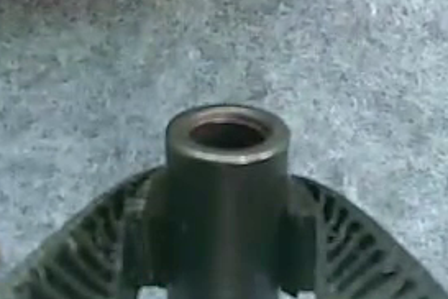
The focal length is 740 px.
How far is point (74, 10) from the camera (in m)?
0.180
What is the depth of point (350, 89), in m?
0.176
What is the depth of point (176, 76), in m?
0.175
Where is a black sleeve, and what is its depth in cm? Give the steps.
Location: (222, 232)
Edge pixels: (147, 225), (287, 231)
Apparent span = √((287 - 147)² + (231 - 225)²) = 140 px
Actual span ≈ 2.1 cm
Distance from the camera = focal length × actual span / apparent span = 740 × 2.1 / 140 = 11.1 cm
